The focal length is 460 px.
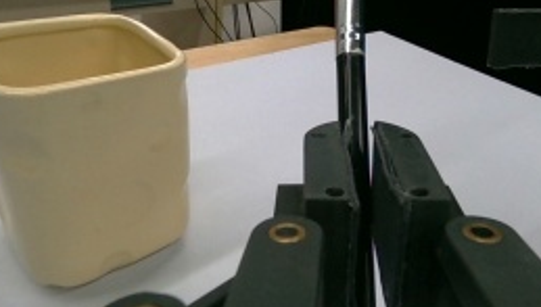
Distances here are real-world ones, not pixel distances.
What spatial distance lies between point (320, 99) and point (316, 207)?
1.195 ft

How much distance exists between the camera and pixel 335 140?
91mm

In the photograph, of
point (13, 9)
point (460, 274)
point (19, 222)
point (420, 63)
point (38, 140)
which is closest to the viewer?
point (460, 274)

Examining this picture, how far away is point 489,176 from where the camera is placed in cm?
34.0

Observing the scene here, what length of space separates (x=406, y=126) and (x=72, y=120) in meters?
0.296

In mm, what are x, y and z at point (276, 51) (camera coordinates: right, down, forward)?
(9, -129, 566)

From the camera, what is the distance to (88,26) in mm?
243

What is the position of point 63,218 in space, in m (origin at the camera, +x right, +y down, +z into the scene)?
(-0.087, 0.027, 0.203)

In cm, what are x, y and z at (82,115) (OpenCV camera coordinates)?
(-7.3, -1.5, 18.3)

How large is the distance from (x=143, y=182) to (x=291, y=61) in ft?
1.050

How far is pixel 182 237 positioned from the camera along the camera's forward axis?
267 millimetres

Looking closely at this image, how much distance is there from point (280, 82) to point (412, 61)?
0.185 metres

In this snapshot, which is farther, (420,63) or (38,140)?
(420,63)

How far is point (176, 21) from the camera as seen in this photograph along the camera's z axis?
172.6cm

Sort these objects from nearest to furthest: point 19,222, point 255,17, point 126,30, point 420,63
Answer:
point 19,222, point 126,30, point 420,63, point 255,17

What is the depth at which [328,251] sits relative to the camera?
78 millimetres

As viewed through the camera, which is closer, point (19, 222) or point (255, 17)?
point (19, 222)

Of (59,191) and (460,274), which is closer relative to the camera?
(460,274)

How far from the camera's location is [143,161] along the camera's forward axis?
0.212m

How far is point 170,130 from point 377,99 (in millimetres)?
278

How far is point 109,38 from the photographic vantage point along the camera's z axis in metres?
0.250

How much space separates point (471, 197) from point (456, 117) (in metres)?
0.127

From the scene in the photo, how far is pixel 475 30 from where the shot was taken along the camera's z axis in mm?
991
